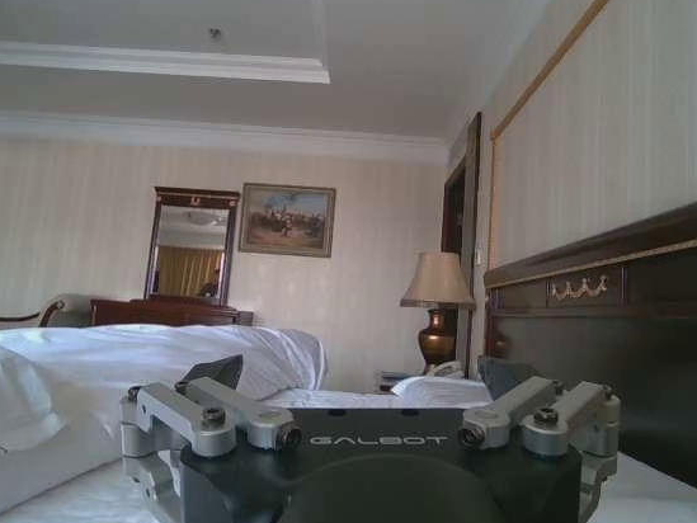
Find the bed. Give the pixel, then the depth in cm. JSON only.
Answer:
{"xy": [65, 363], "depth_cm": 116.8}

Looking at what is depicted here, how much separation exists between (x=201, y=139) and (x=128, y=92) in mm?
740

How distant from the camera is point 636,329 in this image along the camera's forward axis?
116.7cm

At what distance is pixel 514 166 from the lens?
2353mm

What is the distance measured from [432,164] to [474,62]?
1319 mm

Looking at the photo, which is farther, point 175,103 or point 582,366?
point 175,103

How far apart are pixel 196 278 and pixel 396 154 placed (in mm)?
2016

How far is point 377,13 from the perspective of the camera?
8.496 ft

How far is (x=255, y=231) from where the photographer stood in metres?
4.231

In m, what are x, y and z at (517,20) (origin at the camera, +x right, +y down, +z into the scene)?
(0.816, -1.166, 2.384)

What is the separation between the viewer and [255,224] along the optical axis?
4237 mm

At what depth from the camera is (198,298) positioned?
415.9 centimetres

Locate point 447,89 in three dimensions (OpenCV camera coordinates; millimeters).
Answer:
(676, -1179, 3385)

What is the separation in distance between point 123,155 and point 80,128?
0.481 metres

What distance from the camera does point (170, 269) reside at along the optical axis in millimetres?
4179

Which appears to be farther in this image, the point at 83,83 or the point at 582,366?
the point at 83,83

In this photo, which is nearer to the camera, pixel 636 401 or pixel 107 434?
pixel 107 434

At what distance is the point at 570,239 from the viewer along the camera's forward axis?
1659mm
